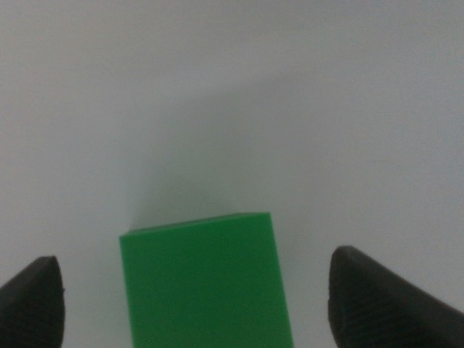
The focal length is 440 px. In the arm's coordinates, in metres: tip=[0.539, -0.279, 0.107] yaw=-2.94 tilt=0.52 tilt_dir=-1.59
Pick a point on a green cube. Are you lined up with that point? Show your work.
Green cube: pixel (208, 281)
Going straight down, the gripper lands at: (192, 281)
Offset right in the picture ≈ 0.005 m
Offset up in the picture ≈ 0.000 m
Picture right, in the arm's axes = (cos(yaw), sin(yaw)) = (cos(-2.94), sin(-2.94)) = (-0.980, -0.200)
Picture up, in the arm's axes = (-sin(yaw), cos(yaw)) = (0.200, -0.980)
Move = offset right * picture right + offset up * picture up = 0.005 * (-0.980, -0.200) + 0.000 * (0.200, -0.980) = (-0.005, -0.001) m
New position = tip + move = (0.539, -0.279) + (-0.005, -0.001) = (0.534, -0.280) m
Distance to move = sqrt((-0.005)^2 + (-0.001)^2) = 0.005 m
Lined up (within 0.02 m)? 0.005 < 0.02, so yes
